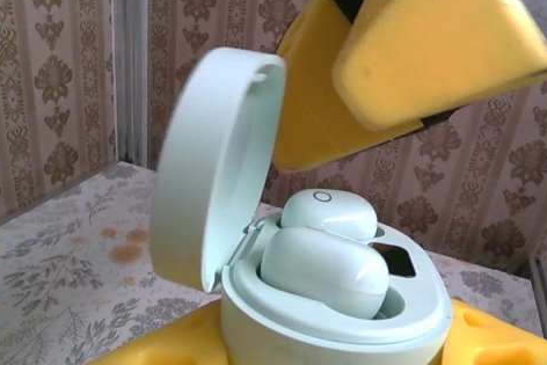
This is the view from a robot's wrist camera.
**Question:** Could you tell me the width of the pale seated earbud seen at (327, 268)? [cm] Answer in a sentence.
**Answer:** The physical width of the pale seated earbud seen at (327, 268) comes out to 1.1 cm.

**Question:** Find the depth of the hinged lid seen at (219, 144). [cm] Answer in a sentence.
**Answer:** The hinged lid seen at (219, 144) has a depth from the camera of 6.6 cm.

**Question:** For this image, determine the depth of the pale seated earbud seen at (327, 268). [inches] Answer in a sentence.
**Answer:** The camera sees the pale seated earbud seen at (327, 268) at a depth of 2.9 in.

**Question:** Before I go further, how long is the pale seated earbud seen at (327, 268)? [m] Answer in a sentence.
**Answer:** At its longest, the pale seated earbud seen at (327, 268) measures roughly 0.021 m.

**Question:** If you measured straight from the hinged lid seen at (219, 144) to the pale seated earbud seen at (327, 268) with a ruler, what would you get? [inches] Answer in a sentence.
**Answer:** As the crow flies, the hinged lid seen at (219, 144) to the pale seated earbud seen at (327, 268) is 1.0 in.

